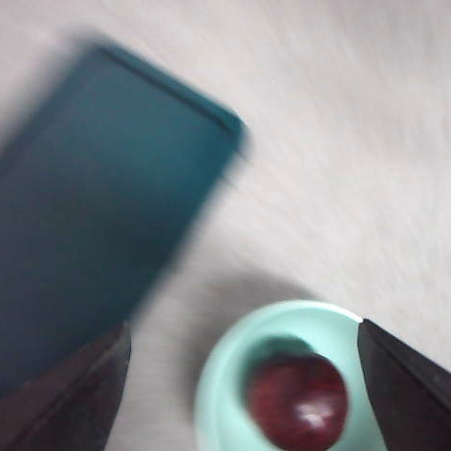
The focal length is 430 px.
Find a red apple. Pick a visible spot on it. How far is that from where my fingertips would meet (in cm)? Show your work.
Where the fingertips would meet: pixel (249, 334), depth ≈ 12.3 cm
Red apple: pixel (297, 394), depth ≈ 24.4 cm
Ahead = object depth - fingertip depth = 24.4 - 12.3 = 12.1 cm
Right of the fingertips ≈ 2.8 cm
Down from the fingertips ≈ 6.3 cm
Total distance = √(ahead² + right² + down²) = √(12.1² + 2.8² + 6.3²) = 13.9 cm
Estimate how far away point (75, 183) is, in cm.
32.1
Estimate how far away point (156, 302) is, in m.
0.303
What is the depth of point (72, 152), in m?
0.328
